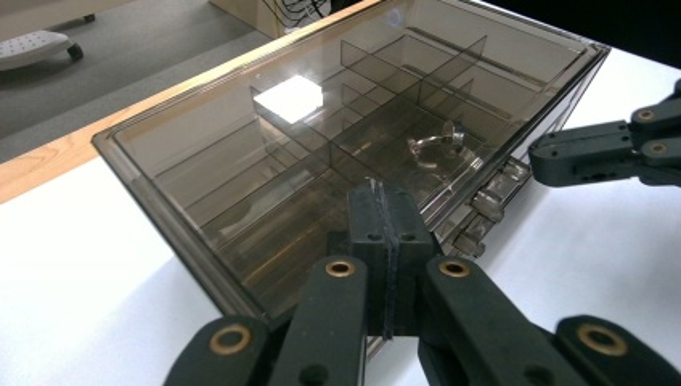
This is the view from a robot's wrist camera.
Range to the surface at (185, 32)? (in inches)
62.6 in
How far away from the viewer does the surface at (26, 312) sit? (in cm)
20.3 cm
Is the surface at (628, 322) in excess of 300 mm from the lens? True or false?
False
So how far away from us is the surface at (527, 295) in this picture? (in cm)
21.2 cm
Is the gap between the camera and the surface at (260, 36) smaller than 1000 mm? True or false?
False
